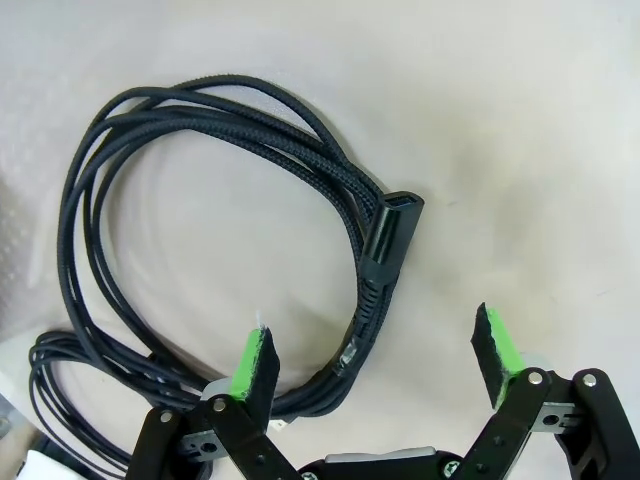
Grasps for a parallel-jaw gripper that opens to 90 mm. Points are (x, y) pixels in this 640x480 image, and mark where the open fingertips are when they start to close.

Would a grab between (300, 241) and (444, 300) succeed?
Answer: Yes

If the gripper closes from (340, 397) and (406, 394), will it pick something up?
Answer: No

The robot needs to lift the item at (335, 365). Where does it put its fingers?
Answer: [[322, 321], [391, 346]]

